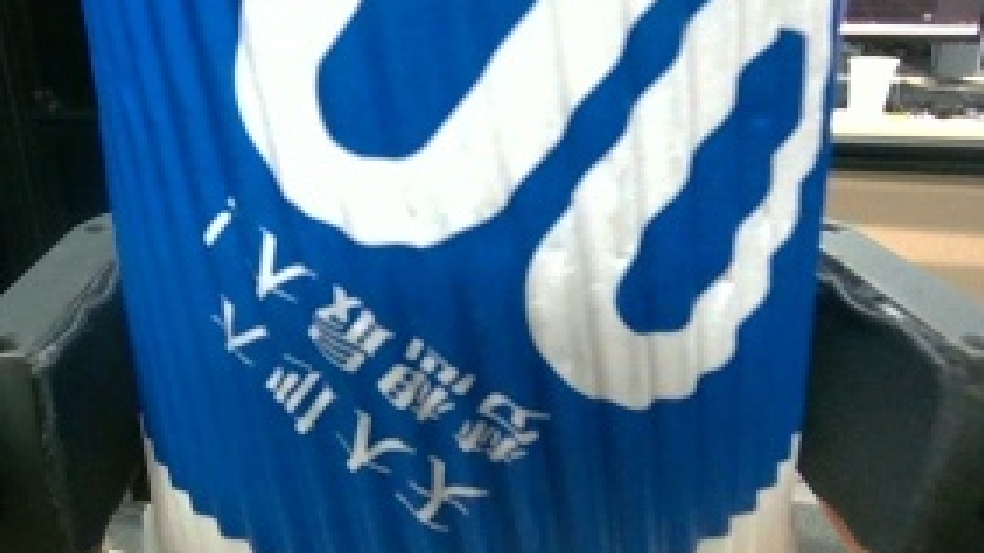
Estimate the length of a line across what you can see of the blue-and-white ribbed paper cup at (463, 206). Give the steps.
Actual span ~ 5.6 cm
Endpoints: (113, 206), (821, 206)
Span in pixels = 821 - 113 = 708 px
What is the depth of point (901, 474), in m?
0.070
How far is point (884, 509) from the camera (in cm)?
7.2
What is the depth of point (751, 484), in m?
0.064
